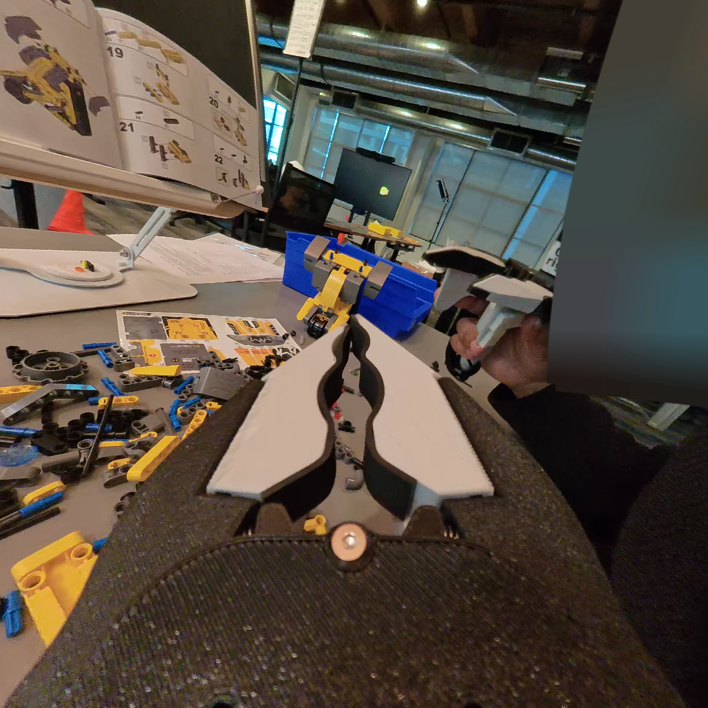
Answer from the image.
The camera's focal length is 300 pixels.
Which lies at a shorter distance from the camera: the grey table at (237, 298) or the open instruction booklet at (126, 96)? open instruction booklet
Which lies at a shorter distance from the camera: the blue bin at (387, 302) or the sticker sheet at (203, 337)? sticker sheet
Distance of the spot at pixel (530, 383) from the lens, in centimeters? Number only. 28.9
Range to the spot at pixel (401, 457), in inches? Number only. 2.8
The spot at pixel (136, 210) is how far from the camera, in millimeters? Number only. 3613
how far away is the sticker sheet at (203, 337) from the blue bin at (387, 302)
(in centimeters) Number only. 30.8
